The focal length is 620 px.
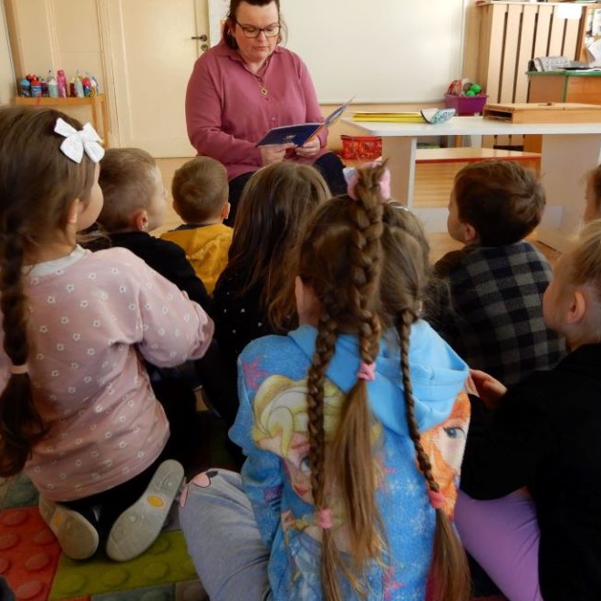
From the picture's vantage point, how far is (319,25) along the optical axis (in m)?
5.77

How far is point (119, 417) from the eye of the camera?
1173 mm

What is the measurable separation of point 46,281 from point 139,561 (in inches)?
22.5

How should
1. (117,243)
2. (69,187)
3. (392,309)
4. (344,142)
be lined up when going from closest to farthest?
1. (392,309)
2. (69,187)
3. (117,243)
4. (344,142)

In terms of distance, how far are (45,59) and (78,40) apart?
0.35 meters

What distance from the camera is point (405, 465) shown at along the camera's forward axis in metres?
0.73

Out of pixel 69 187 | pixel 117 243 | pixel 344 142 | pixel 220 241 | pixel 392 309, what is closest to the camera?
pixel 392 309

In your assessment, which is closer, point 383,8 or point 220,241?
point 220,241

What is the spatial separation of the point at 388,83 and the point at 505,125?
11.8ft

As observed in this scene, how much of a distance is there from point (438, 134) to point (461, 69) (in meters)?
3.94

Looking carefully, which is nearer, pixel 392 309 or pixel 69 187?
pixel 392 309

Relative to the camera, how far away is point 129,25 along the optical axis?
564 cm

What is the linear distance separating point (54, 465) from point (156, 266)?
477 mm

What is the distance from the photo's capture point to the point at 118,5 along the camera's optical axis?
18.2 ft

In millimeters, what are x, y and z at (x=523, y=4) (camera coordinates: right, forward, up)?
(2037, 5591, 2701)

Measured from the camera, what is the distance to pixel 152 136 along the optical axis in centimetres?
596

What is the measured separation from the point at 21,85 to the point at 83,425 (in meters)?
4.99

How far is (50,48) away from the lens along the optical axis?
5.47 metres

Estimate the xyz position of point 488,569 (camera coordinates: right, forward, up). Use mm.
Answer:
(327, 1090, -468)

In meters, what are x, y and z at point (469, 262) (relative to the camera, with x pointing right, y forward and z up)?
(0.37, 1.36, 0.08)

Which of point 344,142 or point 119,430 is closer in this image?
point 119,430

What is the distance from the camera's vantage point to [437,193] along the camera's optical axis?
4276 millimetres

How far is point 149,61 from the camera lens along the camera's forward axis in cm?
577
